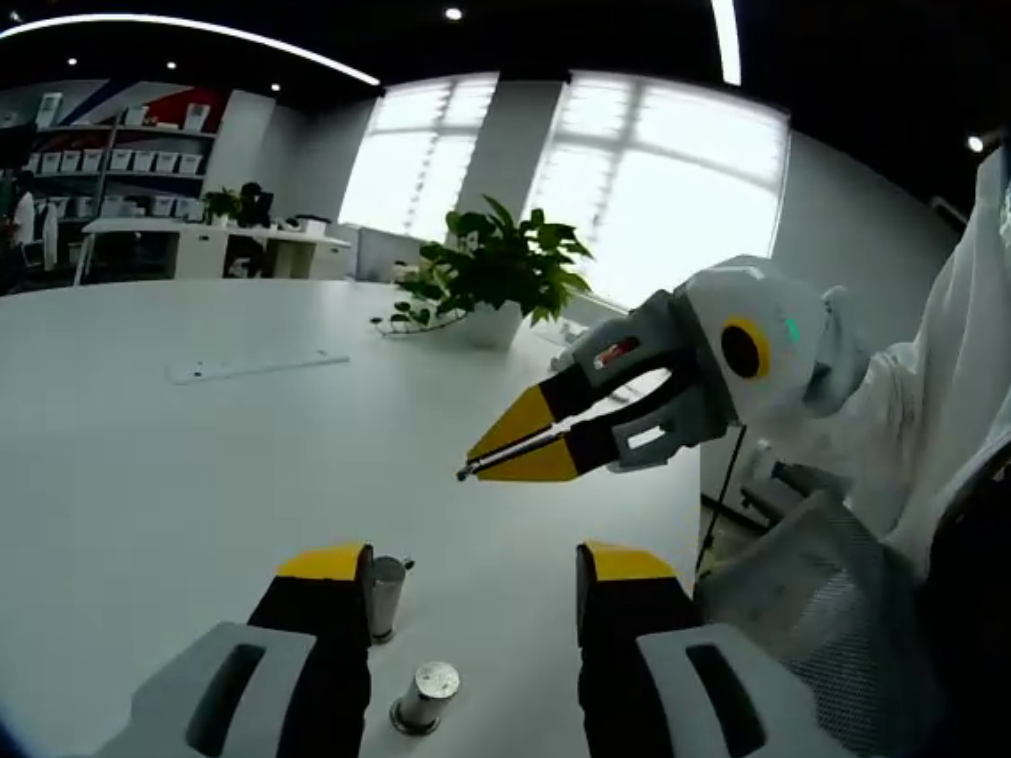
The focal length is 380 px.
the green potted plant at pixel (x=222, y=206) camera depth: 2349 mm
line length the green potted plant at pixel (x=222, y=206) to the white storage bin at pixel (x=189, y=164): 1948 mm
